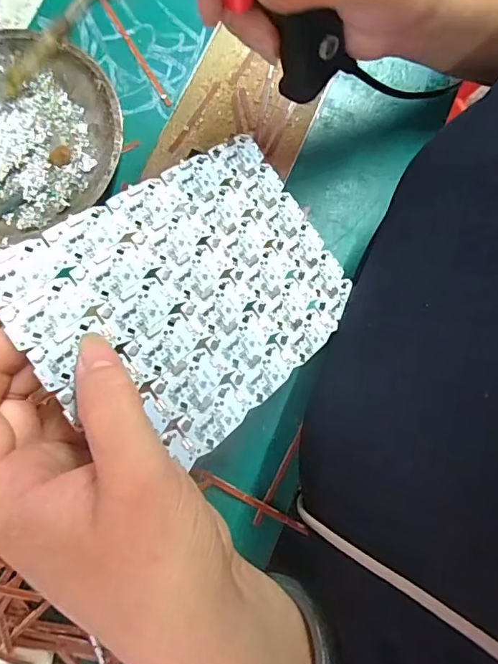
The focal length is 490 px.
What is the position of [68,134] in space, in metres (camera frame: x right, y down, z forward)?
(-0.123, -0.135, 0.315)

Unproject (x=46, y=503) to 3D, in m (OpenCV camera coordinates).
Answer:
(-0.063, 0.053, 0.155)

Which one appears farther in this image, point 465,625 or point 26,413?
point 26,413

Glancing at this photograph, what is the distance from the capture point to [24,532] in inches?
5.97

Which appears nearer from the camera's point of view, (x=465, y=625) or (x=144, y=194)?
(x=465, y=625)

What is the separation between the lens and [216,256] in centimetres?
21.6

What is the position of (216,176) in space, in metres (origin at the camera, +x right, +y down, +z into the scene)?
(-0.016, -0.074, 0.225)

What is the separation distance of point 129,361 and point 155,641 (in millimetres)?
90

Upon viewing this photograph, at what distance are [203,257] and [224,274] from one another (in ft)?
0.041

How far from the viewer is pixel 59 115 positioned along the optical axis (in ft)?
1.035

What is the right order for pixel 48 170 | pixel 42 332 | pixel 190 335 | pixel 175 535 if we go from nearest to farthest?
1. pixel 175 535
2. pixel 42 332
3. pixel 190 335
4. pixel 48 170

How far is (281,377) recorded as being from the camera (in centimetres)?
22.0

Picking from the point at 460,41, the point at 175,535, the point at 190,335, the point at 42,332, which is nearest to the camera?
the point at 175,535

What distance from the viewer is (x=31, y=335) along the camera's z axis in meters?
0.173

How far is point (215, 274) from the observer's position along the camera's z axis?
0.214 metres

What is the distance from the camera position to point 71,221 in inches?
7.36

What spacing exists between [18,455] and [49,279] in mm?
63

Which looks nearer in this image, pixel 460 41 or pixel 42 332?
pixel 42 332

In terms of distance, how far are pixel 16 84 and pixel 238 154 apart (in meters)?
0.193

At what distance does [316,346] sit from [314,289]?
0.029m

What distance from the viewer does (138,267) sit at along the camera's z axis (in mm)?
198

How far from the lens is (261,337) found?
22.0 cm

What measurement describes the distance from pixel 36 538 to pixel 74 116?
27.3 cm
